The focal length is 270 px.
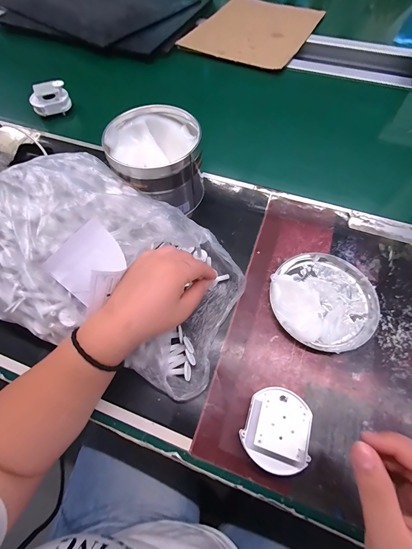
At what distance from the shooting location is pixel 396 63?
62.9 centimetres

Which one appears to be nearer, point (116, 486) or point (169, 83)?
point (116, 486)

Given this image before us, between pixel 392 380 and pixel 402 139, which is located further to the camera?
pixel 402 139

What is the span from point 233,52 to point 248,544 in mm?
966

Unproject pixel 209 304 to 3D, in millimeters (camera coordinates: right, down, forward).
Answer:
(4, 39, 342)

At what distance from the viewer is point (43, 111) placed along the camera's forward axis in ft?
1.688

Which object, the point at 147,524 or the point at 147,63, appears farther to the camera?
the point at 147,63

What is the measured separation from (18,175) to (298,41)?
750mm

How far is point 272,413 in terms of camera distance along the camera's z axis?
0.246 metres

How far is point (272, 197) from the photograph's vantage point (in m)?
0.425

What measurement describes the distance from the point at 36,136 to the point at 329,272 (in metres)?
0.569

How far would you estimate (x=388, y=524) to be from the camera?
0.524ft

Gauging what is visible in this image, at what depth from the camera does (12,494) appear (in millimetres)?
244

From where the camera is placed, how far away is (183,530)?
0.350 m

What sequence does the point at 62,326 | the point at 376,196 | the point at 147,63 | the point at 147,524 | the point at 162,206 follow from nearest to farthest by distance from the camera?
1. the point at 62,326
2. the point at 162,206
3. the point at 147,524
4. the point at 147,63
5. the point at 376,196

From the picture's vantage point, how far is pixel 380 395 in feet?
0.947

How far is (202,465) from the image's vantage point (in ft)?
0.864

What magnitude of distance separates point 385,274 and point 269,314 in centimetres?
17.0

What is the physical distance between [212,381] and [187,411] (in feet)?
0.133

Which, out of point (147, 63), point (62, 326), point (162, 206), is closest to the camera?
point (62, 326)

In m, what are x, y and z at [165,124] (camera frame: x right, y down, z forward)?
(-0.059, -0.217, 0.385)

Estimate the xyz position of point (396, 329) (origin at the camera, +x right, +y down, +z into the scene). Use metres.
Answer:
(0.230, 0.066, 0.323)

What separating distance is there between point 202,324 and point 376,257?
0.850 feet
